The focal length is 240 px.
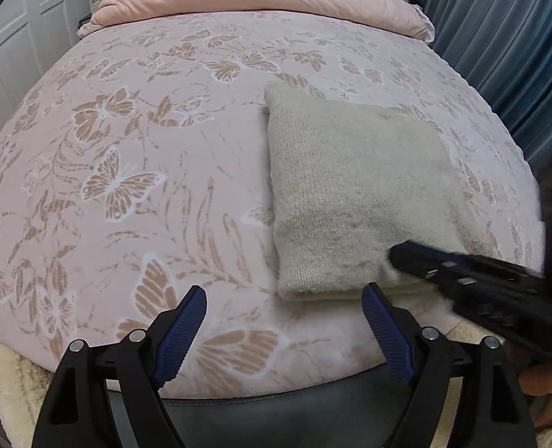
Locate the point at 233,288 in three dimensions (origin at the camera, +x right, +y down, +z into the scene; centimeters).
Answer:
(-3.7, 5.6, 20.1)

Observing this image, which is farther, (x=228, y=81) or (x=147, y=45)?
(x=147, y=45)

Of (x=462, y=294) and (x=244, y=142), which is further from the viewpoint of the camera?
(x=244, y=142)

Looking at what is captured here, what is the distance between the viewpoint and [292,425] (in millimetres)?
167

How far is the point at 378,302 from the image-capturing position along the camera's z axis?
0.10 meters

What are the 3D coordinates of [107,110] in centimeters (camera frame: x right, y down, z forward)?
(-28.0, -18.5, 28.6)

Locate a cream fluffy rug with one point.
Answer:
(8,387)

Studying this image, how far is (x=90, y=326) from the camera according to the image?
0.522 ft

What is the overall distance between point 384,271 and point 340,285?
0.04 meters

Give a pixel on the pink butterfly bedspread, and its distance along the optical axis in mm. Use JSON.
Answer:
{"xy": [128, 171], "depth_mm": 242}

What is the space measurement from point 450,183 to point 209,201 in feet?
0.89

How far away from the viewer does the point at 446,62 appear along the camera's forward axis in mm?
804

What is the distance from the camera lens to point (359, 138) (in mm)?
220

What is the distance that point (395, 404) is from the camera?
0.18 meters

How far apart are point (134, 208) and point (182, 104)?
7.30 inches

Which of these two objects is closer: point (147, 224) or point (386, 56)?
point (147, 224)

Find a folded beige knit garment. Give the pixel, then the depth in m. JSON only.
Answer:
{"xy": [356, 194], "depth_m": 0.180}

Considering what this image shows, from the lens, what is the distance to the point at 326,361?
0.19 metres

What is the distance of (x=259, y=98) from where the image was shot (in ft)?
1.09

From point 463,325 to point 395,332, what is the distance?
0.872ft
